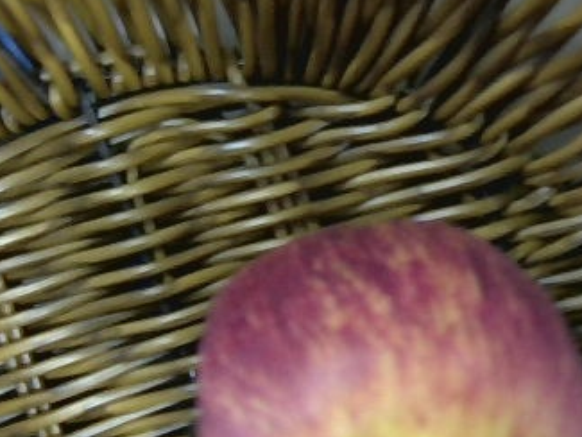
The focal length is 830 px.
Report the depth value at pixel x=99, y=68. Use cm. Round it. About 15 cm.
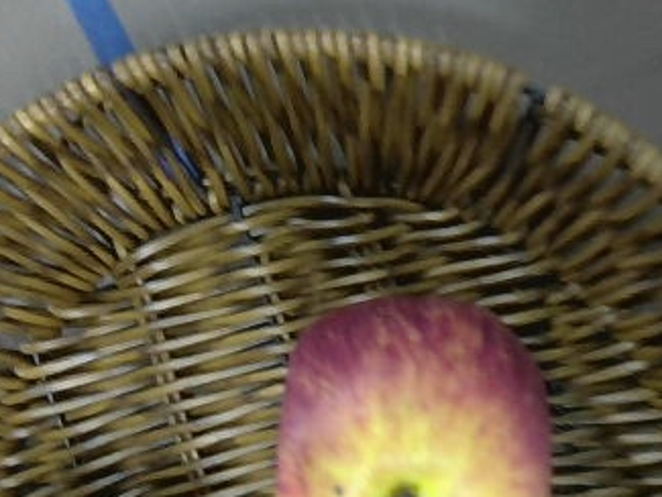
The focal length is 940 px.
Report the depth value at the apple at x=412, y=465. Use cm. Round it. About 18 cm.
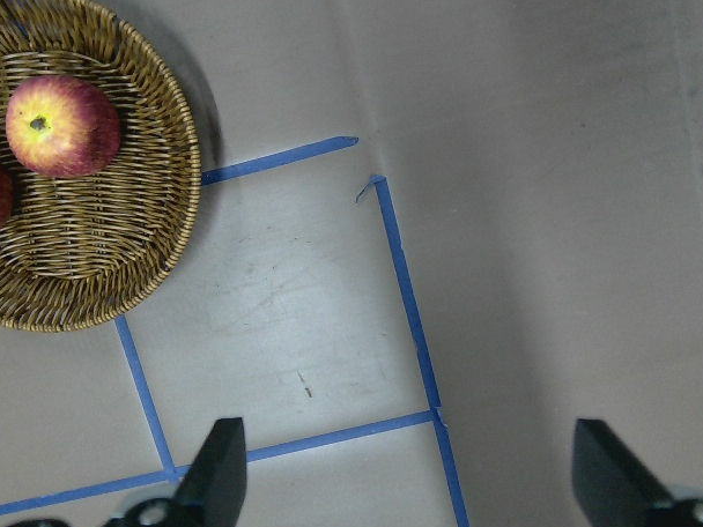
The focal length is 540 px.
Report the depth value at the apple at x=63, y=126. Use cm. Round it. About 35 cm.
